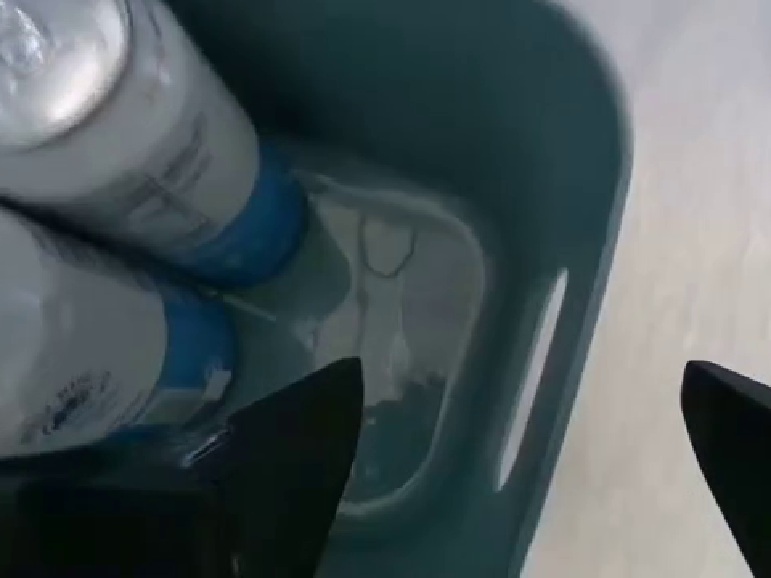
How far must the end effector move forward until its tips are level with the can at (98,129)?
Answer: 3.1 cm.
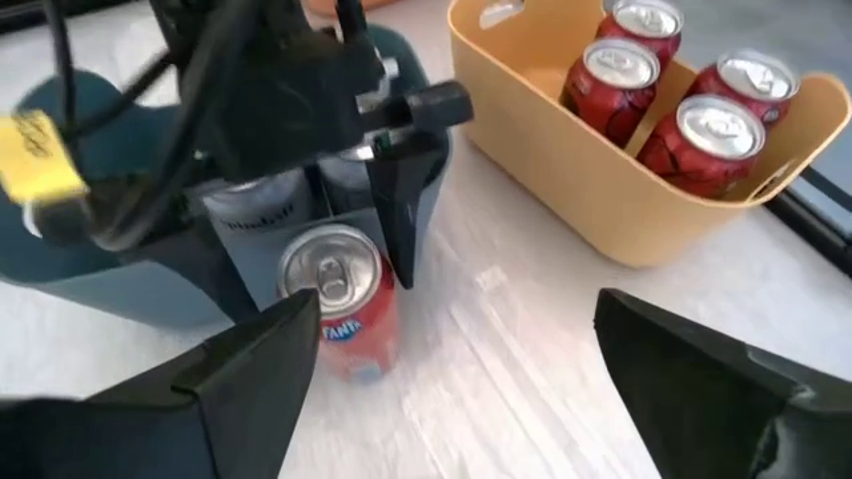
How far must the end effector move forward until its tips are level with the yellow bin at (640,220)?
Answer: 19.3 cm.
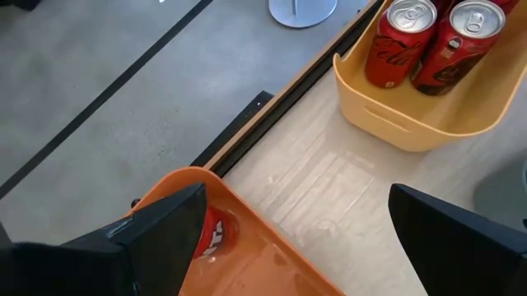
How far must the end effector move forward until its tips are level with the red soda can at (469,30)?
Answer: 22.6 cm.
